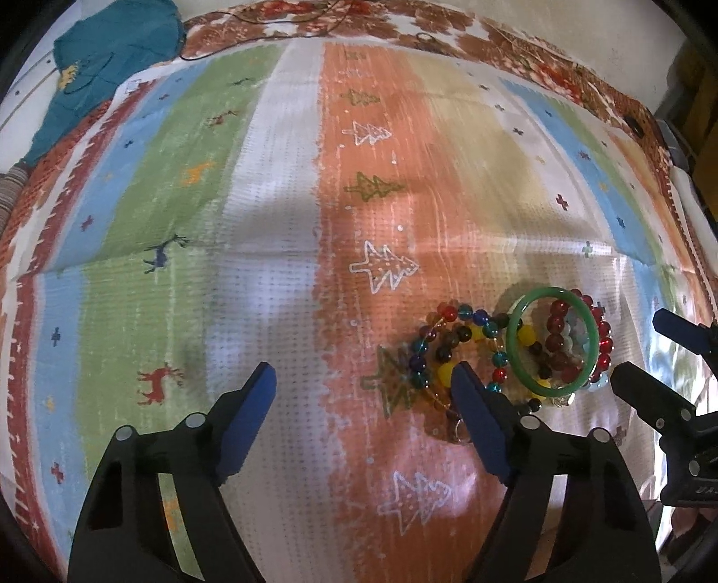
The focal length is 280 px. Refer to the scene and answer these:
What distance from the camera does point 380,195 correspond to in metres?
0.184

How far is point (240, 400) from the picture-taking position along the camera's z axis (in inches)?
3.07

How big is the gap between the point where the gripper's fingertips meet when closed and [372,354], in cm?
1.5

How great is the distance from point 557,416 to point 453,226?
15.4 cm

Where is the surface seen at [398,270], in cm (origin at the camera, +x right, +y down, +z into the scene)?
(2.1, -1.6, 16.6)

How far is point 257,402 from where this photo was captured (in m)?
0.087

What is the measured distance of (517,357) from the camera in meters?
0.145

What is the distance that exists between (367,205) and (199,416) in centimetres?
15.8

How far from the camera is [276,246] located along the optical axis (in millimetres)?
158

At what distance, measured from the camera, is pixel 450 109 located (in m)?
0.247

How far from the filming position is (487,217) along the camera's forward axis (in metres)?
0.188

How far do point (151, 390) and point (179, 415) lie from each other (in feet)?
0.079

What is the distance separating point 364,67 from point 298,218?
266mm

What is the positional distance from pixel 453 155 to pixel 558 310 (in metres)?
0.155

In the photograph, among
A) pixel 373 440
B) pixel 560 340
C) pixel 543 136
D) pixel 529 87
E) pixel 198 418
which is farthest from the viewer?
pixel 529 87

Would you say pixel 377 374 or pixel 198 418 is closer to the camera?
pixel 198 418

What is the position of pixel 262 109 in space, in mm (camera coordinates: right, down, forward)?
(-98, -180, 209)

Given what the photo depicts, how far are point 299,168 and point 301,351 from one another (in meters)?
0.132

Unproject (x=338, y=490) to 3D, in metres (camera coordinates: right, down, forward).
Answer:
(-0.013, 0.096, 0.112)

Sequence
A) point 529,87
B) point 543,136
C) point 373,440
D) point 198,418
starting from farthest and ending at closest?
point 529,87
point 543,136
point 373,440
point 198,418

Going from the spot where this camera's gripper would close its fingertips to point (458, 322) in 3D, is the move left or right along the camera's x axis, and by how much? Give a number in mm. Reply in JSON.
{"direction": "right", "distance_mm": 57}

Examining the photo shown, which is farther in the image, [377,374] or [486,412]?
[377,374]

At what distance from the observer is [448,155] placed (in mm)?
212

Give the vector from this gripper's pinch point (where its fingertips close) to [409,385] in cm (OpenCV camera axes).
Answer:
(2.4, 1.3, 1.1)

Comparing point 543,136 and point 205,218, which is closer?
point 205,218

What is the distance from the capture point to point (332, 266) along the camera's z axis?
0.160 metres

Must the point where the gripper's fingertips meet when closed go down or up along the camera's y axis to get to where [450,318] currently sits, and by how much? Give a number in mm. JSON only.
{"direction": "up", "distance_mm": 22}
